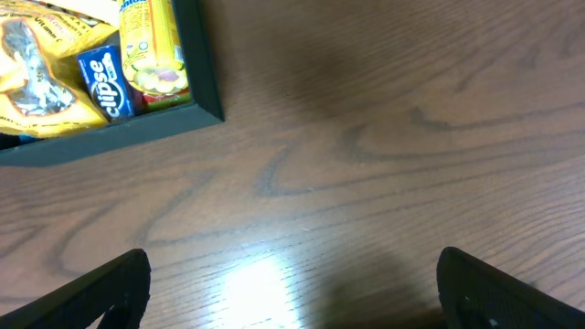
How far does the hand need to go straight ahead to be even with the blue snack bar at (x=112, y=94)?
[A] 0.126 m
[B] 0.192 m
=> [B]
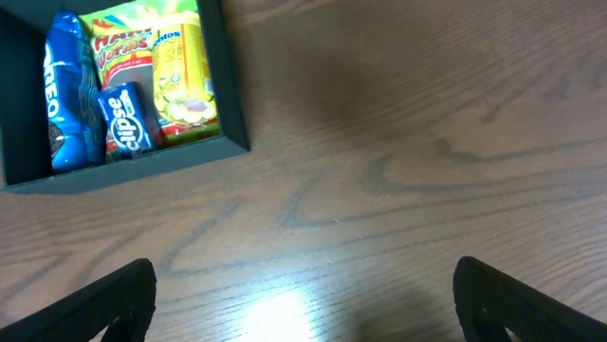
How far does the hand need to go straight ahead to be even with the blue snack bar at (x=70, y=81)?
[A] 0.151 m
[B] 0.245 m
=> [B]
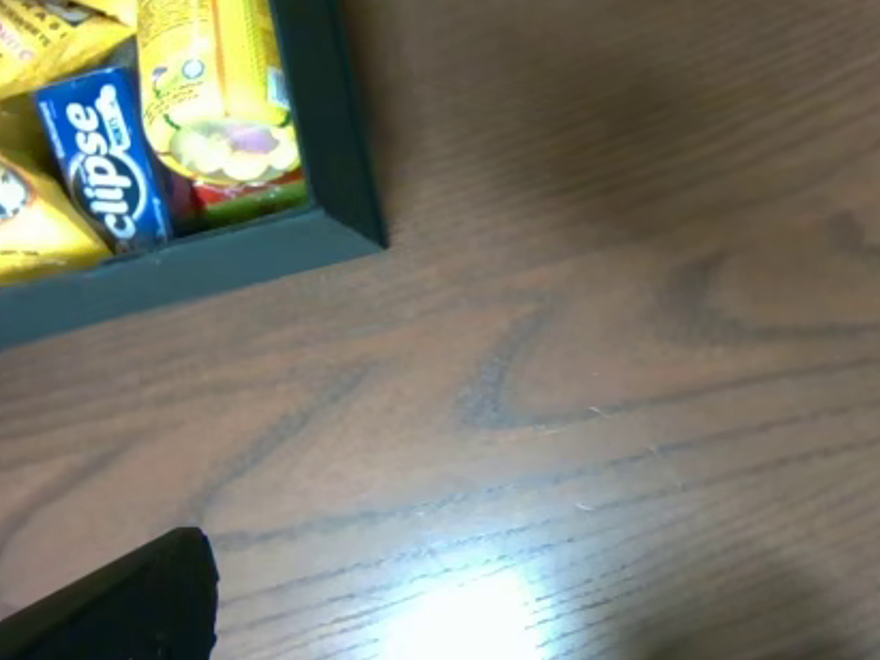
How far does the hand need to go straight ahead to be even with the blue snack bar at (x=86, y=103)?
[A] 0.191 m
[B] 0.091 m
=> [A]
